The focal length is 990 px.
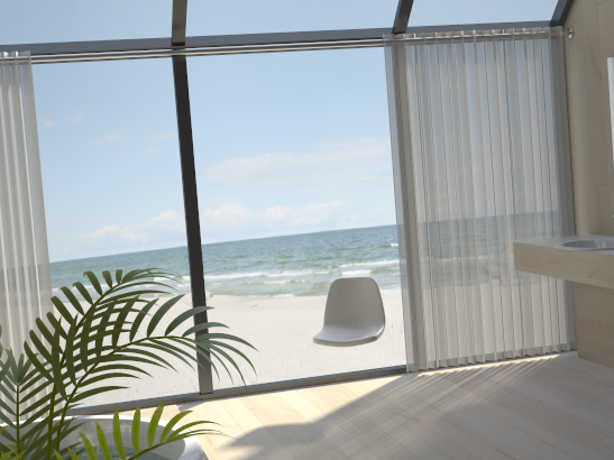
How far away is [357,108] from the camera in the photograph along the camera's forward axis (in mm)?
16295

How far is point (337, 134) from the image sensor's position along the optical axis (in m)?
16.3

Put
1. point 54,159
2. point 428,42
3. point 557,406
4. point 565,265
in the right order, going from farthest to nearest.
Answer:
point 54,159, point 428,42, point 565,265, point 557,406

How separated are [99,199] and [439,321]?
34.4 feet

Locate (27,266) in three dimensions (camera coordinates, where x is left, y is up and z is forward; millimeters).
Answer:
(1568, -204, 5556)

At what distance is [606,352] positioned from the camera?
603cm

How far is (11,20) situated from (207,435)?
11.7 m

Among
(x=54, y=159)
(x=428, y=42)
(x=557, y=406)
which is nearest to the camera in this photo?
(x=557, y=406)

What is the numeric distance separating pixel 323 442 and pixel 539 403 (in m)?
1.24

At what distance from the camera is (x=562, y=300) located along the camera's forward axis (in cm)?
640

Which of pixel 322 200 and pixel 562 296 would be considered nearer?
pixel 562 296

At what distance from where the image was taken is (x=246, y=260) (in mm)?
16337

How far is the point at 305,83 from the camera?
16.2 metres

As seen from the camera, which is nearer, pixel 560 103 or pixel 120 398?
pixel 560 103

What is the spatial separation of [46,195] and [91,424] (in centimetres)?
1100

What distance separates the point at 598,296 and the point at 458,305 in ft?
2.77

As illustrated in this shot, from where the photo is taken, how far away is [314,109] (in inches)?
641

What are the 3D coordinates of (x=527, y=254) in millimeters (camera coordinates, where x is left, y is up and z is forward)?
(-1332, -146, 6041)

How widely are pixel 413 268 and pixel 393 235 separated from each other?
10.3 m

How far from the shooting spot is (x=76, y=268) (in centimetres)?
1574

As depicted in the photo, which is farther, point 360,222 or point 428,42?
point 360,222

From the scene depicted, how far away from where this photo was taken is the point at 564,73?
248 inches

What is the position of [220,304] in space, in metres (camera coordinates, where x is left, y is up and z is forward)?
(1.42, -1.23, 16.33)
